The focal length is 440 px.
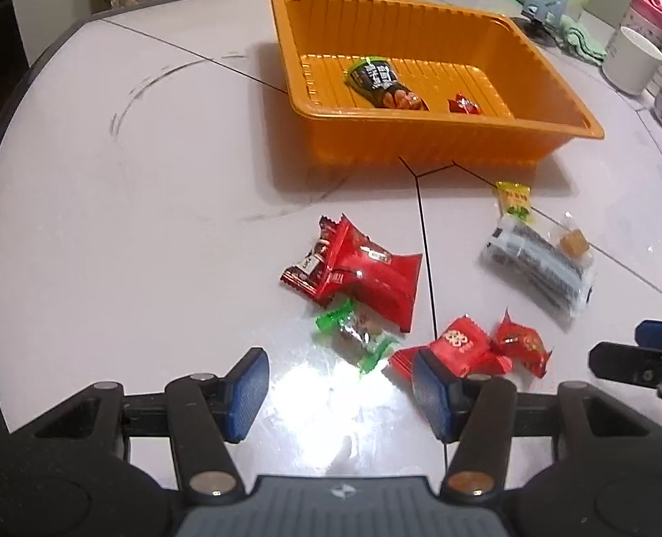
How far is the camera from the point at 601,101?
497 millimetres

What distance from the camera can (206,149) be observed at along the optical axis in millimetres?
333

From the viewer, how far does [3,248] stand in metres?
0.26

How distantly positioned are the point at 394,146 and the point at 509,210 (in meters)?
0.11

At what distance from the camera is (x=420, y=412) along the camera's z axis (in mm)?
247

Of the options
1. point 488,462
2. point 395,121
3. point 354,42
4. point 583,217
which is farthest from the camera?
point 354,42

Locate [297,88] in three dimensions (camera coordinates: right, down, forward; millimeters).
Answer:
(-23, -120, 278)

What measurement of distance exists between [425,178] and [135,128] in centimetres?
24.8

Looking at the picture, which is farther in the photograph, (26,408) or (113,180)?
(113,180)

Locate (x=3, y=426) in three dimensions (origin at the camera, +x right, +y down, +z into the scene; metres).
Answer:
(-0.196, 0.097, 0.197)

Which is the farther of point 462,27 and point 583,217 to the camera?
point 462,27

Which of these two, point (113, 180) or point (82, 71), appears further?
point (82, 71)

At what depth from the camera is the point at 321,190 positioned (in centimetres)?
32.6

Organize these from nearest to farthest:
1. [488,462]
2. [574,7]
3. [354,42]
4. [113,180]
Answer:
[488,462], [113,180], [354,42], [574,7]

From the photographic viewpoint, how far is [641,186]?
0.41m

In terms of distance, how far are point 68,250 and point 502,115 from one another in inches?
16.44

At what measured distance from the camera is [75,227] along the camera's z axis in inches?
10.88

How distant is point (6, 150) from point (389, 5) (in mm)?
401

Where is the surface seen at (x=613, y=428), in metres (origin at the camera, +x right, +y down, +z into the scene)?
(0.058, 0.034, 0.073)

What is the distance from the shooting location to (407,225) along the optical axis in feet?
1.05

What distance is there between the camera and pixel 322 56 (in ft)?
1.39

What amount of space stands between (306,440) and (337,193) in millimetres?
180

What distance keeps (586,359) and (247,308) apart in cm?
24.2
